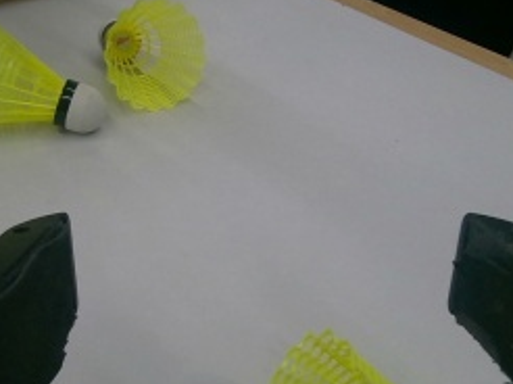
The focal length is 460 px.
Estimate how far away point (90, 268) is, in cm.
19.4
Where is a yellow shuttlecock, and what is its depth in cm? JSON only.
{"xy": [153, 40], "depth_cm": 28.4}
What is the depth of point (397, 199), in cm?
25.2
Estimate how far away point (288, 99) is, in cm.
31.2
